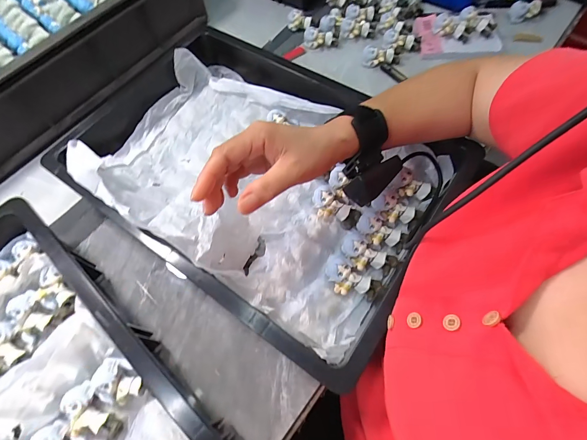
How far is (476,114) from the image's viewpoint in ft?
1.112

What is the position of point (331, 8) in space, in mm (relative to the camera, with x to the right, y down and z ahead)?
(63, -348, 529)

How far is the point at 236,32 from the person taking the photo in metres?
0.658

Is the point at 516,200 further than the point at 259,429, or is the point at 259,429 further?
the point at 259,429

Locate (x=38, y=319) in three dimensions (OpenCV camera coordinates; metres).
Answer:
(-0.280, 0.110, 0.355)

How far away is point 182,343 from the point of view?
383 millimetres

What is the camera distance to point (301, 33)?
547mm

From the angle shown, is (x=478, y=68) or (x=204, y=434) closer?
(x=204, y=434)

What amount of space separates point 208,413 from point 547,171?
37.5 cm

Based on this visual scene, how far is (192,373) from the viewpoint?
36.5cm

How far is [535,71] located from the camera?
259 mm

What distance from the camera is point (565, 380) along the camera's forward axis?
16.9cm

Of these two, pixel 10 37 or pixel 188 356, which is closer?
pixel 188 356

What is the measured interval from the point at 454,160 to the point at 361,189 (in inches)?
5.45

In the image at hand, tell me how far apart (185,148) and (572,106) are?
0.426 meters

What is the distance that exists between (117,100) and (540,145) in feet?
1.473

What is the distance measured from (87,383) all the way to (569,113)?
479 mm

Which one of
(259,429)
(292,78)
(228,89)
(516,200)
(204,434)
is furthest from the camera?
(228,89)

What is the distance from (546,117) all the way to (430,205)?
15.4 centimetres

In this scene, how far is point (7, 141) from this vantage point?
470 millimetres

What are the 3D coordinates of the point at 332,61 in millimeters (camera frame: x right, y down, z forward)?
(63, -259, 527)

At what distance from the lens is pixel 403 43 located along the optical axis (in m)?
0.509

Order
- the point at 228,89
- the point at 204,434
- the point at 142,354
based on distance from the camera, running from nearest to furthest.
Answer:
the point at 204,434
the point at 142,354
the point at 228,89
